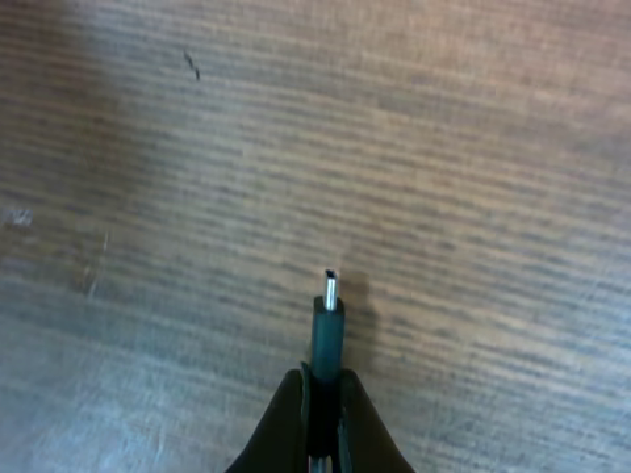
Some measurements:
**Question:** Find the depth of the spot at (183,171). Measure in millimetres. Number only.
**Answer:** 101

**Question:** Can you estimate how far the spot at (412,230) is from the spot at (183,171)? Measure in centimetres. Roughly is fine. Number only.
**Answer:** 5

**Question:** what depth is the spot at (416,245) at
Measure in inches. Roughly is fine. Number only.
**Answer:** 4

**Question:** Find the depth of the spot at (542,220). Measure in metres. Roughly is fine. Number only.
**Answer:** 0.09

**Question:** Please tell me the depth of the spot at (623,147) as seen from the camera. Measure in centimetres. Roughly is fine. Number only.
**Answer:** 9

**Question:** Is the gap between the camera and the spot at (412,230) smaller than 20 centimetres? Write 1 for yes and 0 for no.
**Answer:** 1

